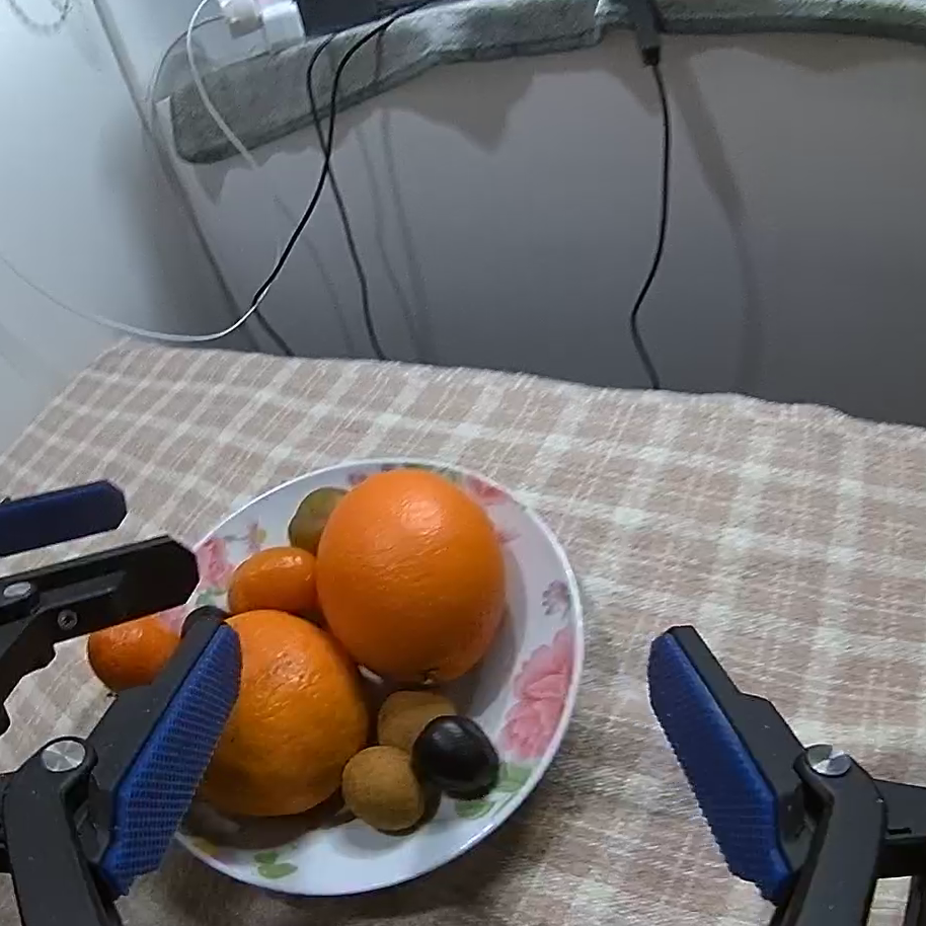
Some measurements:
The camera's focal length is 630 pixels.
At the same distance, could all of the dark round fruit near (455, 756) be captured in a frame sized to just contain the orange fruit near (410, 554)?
yes
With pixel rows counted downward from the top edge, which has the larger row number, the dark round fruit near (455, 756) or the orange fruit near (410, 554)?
the dark round fruit
